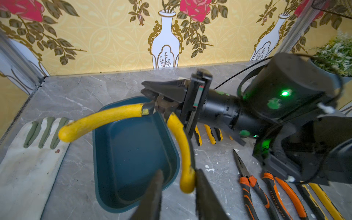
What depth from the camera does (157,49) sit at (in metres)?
0.55

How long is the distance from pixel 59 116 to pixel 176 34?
501 millimetres

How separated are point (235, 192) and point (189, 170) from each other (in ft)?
0.90

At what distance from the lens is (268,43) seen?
661 mm

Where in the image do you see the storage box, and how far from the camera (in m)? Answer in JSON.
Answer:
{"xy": [133, 152], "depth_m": 0.326}

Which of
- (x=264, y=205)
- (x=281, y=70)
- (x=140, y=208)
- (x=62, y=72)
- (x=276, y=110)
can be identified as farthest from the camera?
(x=62, y=72)

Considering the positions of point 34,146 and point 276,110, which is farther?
point 34,146

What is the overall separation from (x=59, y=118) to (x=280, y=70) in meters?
0.52

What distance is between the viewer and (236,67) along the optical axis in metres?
0.62

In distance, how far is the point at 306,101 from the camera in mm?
126

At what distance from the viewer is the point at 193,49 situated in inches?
22.96

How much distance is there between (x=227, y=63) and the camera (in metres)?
0.66

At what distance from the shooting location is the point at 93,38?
458mm

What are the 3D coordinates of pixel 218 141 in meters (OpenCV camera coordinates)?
(0.125, 0.098, 0.364)

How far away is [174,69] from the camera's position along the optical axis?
0.58 meters

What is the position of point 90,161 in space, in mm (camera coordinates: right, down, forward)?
(-218, 130, 310)

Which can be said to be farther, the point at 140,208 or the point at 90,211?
the point at 90,211

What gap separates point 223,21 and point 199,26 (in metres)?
0.10
